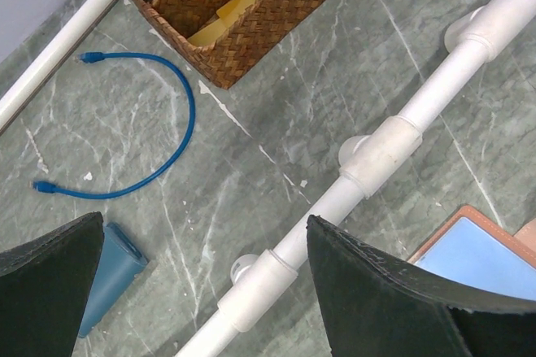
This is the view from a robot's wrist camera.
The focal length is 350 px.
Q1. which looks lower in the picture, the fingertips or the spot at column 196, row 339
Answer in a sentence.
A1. In the picture, the spot at column 196, row 339 appears lower than the fingertips.

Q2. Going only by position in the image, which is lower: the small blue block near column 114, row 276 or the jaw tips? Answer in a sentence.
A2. The small blue block near column 114, row 276 is lower in the image.

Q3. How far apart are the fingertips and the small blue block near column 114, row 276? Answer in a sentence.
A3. Distance from the claw tips to the small blue block near column 114, row 276 is estimated at 0.247 metres.

